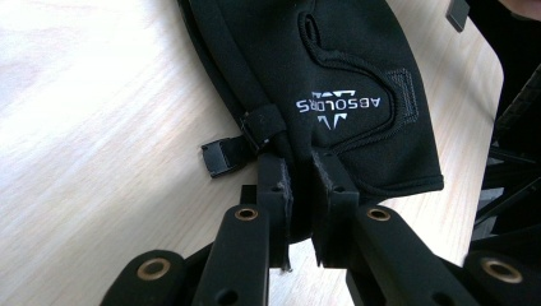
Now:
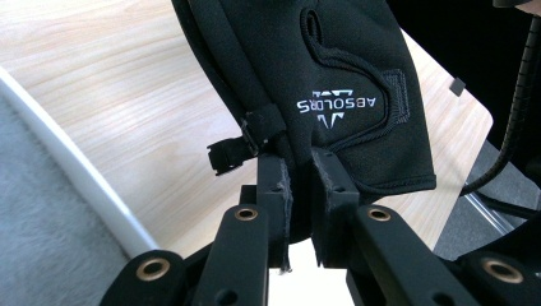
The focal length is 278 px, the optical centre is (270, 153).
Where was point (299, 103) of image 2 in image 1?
moved
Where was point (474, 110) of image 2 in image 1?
[480, 58]
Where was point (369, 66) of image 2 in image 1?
moved
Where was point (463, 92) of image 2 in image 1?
[467, 23]
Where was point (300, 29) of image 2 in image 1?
moved
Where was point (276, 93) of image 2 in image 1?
moved
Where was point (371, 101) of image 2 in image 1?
moved
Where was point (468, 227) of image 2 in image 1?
hidden
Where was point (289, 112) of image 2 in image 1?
moved
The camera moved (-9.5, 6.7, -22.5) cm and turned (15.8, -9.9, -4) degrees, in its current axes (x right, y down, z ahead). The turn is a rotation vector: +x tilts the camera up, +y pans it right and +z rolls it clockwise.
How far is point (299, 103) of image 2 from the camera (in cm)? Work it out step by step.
Match in image 1: it moved, so can't triangulate
Depth by eye ≈ 9.8 cm
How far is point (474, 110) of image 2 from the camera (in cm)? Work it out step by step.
Match in image 1: (480, 58)
Lens distortion: small
Corrected for the turn = (480, 58) rotated by (-15.8, 9.9, 4) degrees = (558, 148)
Parallax in x = 558 - 474 = 84 px
Pixels from centre = 558 - 270 = 288 px
Depth = (focal length · move right - pixels from centre · move ahead) / parallax = (278 · (-9.5) - 288 · (-22.5)) / 84 = (-2641 - (-6480)) / 84 = 3839 / 84 = 45.7 cm
